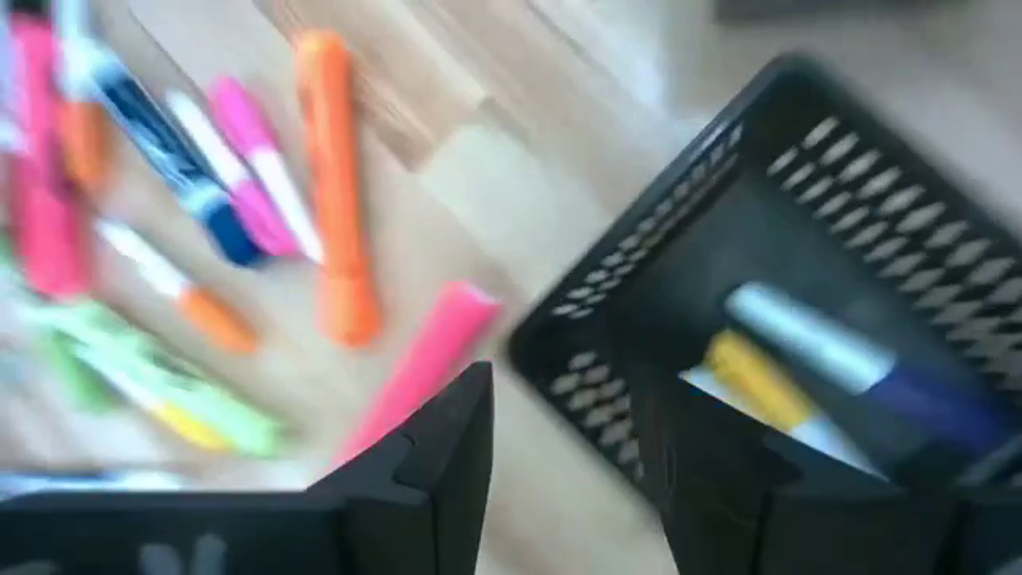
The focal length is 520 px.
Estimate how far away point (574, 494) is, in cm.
19.7
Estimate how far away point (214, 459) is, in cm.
23.1
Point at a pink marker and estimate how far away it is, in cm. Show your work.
Pixel: (243, 125)
Edges: (217, 82), (322, 256)
Size in the image = sqrt((322 - 217)^2 + (256 - 82)^2) = 203 px
True size ≈ 8.8 cm
Depth = focal length * true size / size in the image = 520 * 8.8 / 203 = 22.5 cm
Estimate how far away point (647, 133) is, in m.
0.189
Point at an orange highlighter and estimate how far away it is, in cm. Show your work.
Pixel: (324, 61)
Edges: (318, 32), (355, 345)
Size in the image = sqrt((355 - 318)^2 + (345 - 32)^2) = 315 px
True size ≈ 12.3 cm
Depth = focal length * true size / size in the image = 520 * 12.3 / 315 = 20.3 cm
